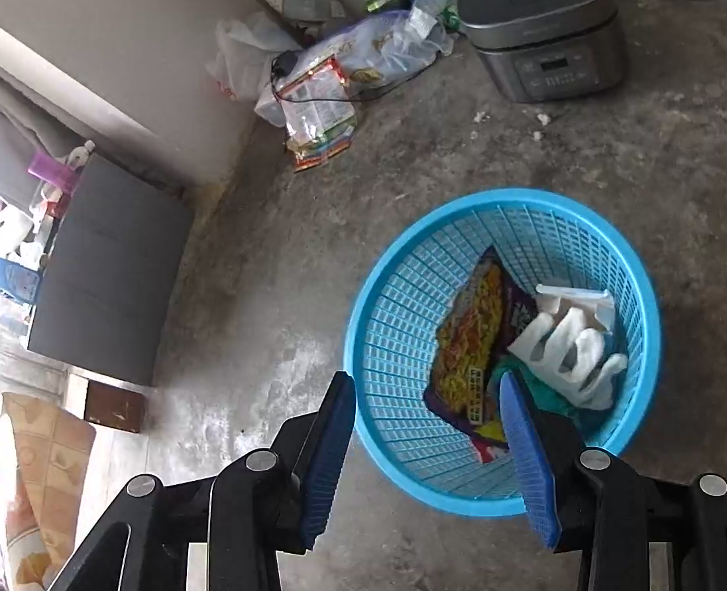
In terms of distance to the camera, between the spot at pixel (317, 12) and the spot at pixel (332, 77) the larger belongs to the spot at pixel (317, 12).
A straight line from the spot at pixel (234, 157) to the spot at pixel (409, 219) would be 29.5 inches long.
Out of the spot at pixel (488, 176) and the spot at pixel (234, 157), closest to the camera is the spot at pixel (488, 176).
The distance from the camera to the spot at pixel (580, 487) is 2.7 inches.
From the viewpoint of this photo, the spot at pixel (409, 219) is 26.0 inches away.
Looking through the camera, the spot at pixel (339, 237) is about 29.4 inches away.
